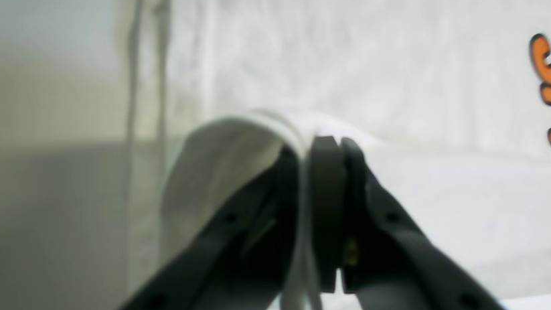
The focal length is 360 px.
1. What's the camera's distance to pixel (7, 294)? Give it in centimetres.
12.0 cm
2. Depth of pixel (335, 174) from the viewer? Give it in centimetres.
9.5 cm
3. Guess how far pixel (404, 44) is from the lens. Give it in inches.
8.1 in
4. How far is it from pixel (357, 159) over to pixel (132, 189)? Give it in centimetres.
8.4 cm
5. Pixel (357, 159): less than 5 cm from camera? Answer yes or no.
No
